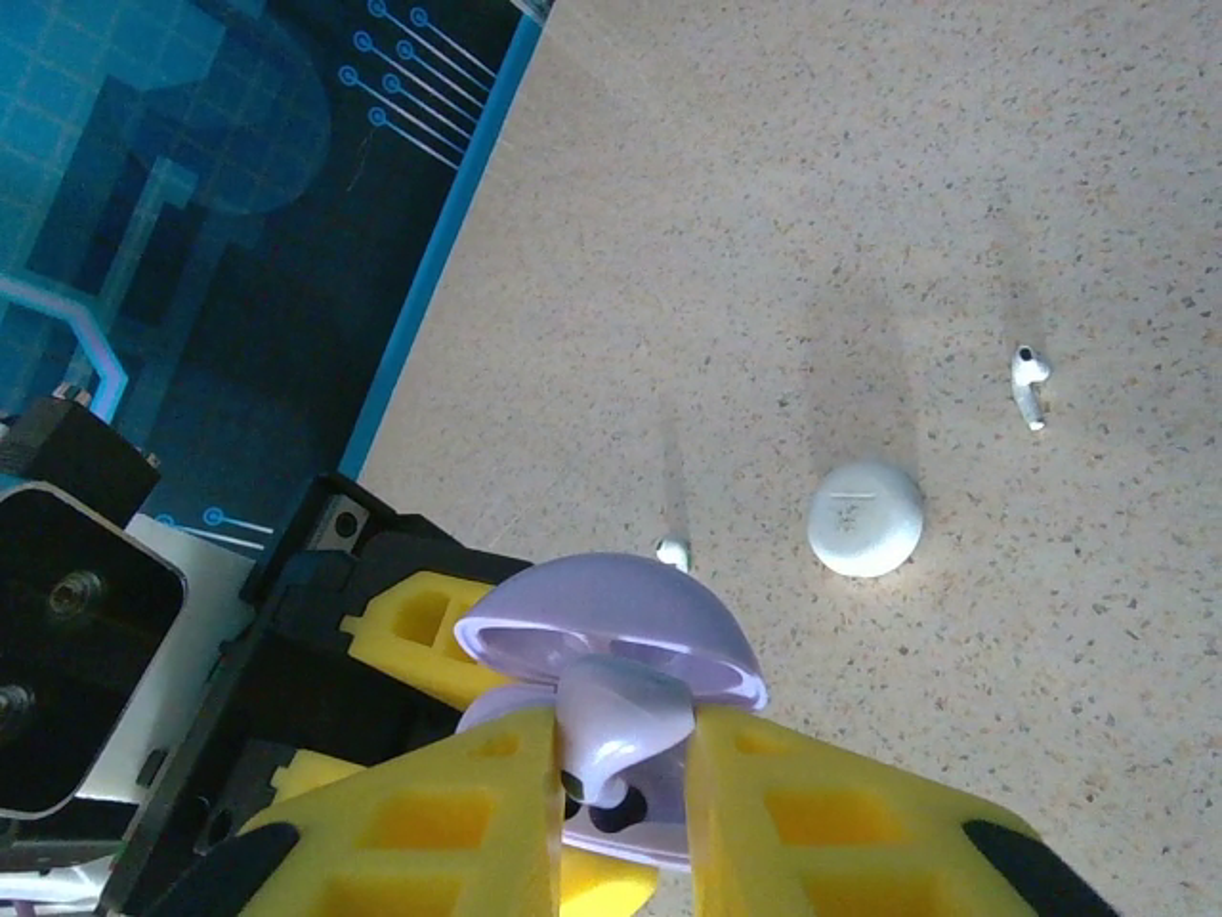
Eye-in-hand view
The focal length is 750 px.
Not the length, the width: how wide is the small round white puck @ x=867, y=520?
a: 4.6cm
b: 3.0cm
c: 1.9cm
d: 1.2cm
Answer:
a
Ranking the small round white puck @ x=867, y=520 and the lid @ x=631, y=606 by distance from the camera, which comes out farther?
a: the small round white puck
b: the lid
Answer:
a
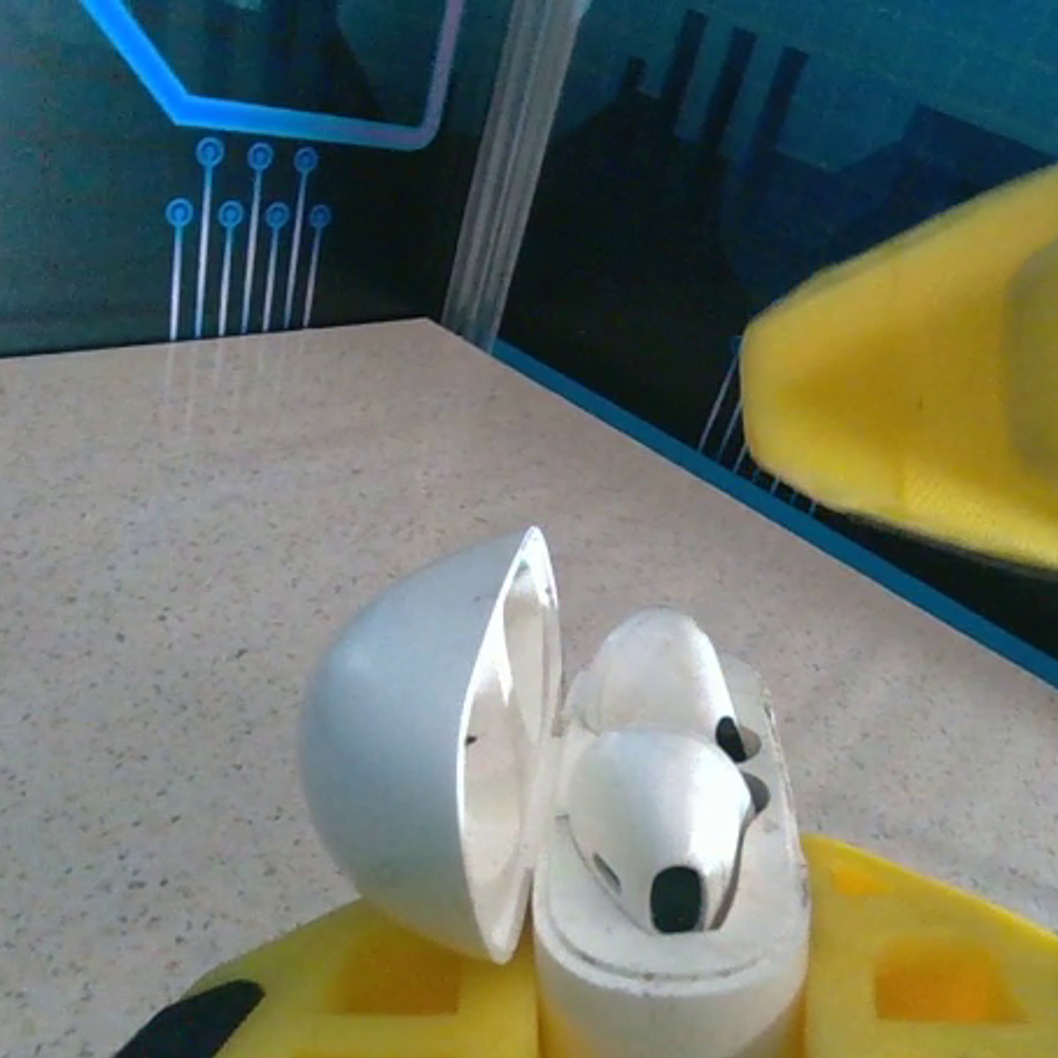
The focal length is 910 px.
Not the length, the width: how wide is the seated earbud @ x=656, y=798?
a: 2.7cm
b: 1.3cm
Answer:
b
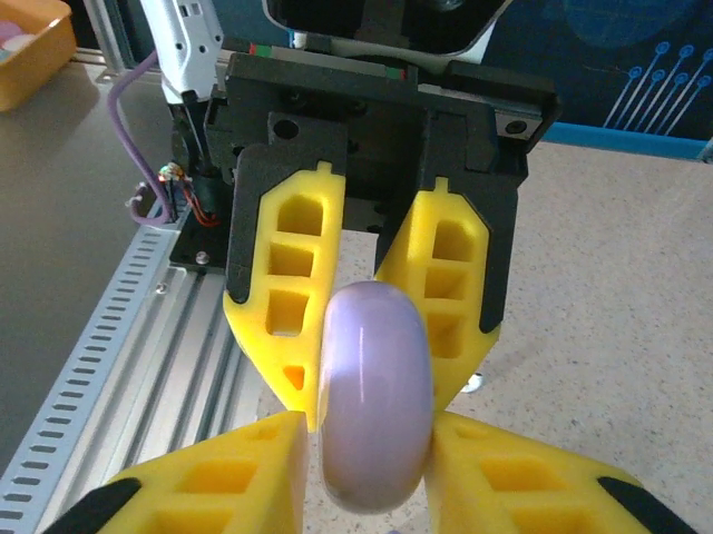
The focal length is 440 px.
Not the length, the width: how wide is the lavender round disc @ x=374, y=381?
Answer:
2.1cm
